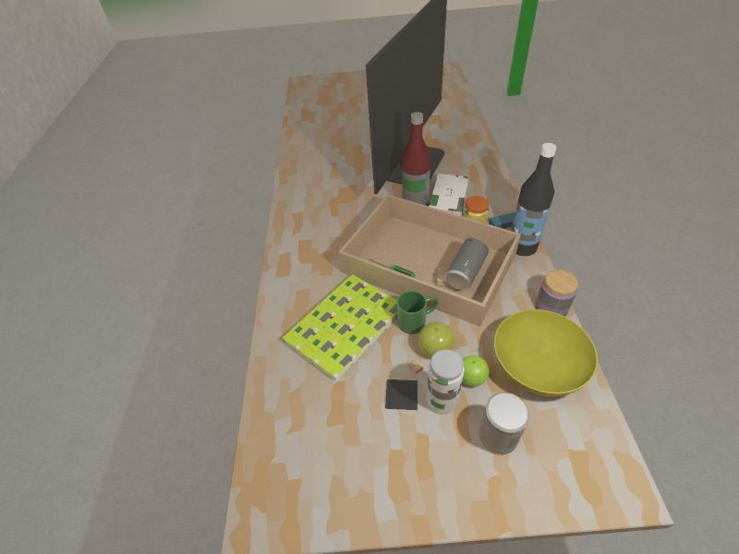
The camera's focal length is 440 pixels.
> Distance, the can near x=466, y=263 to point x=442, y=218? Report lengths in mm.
212 mm
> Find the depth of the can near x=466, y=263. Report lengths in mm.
1034 mm
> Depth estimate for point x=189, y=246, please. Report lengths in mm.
2463 mm
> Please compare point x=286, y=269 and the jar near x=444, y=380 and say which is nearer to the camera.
The jar near x=444, y=380
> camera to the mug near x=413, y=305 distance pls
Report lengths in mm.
1040 mm
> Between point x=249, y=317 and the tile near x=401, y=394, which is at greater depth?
Point x=249, y=317
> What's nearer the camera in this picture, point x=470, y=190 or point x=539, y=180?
Point x=539, y=180
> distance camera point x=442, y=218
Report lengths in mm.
1200 mm
